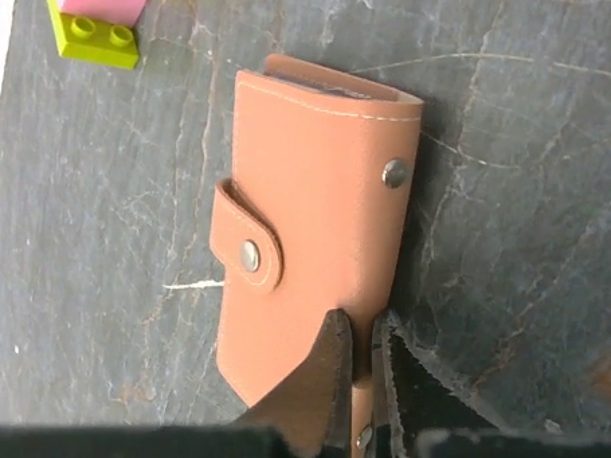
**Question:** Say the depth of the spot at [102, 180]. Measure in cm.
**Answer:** Depth: 32.0 centimetres.

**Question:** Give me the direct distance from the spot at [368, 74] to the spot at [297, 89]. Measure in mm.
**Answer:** Straight line: 29 millimetres.

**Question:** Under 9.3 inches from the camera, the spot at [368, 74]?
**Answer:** yes

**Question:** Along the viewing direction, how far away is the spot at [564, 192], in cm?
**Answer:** Looks like 11.7 centimetres.

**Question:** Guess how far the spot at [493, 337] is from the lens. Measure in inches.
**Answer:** It's about 5.1 inches away.

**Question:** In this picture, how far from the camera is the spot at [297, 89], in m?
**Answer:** The spot at [297, 89] sits about 0.142 metres away.

